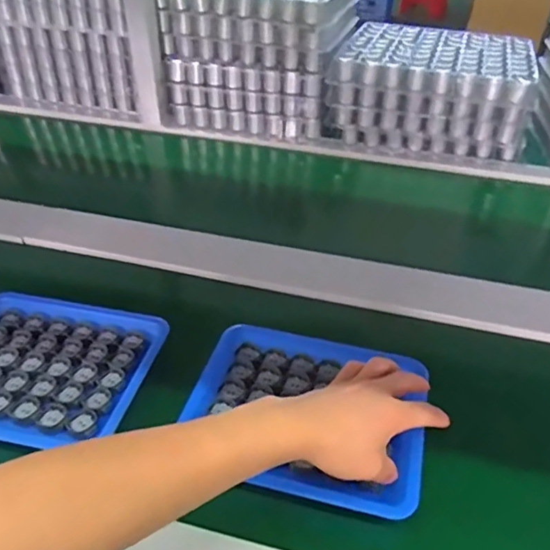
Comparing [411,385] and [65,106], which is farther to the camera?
[65,106]

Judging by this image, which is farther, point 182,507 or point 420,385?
point 420,385

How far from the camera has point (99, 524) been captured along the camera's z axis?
0.304m

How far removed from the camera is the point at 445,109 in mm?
860

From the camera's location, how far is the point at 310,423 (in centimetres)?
38.3

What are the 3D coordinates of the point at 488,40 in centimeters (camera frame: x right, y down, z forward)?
(39.0, -42.8, 95.4)

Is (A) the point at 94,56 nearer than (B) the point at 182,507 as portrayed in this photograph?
No

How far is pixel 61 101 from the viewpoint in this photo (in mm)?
1049

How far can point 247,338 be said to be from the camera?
22.93 inches

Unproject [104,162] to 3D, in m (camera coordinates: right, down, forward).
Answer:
(-0.351, -0.232, 1.109)

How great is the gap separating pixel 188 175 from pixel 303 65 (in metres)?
0.319

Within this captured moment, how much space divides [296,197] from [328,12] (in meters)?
0.333

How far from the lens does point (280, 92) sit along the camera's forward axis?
928 mm

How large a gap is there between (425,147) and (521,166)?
170mm

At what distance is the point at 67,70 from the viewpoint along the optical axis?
1.020 m

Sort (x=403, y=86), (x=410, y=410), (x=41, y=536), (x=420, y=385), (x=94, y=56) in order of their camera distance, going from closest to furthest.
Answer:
(x=41, y=536) < (x=410, y=410) < (x=420, y=385) < (x=403, y=86) < (x=94, y=56)

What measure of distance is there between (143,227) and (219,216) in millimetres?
386

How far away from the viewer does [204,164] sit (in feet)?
3.396

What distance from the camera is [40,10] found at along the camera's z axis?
95.8 centimetres

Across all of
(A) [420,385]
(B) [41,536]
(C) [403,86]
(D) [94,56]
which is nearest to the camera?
(B) [41,536]

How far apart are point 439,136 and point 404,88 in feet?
0.350

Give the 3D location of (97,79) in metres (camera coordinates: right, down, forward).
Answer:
(-0.333, -0.368, 1.011)

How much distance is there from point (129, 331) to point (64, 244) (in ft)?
0.702
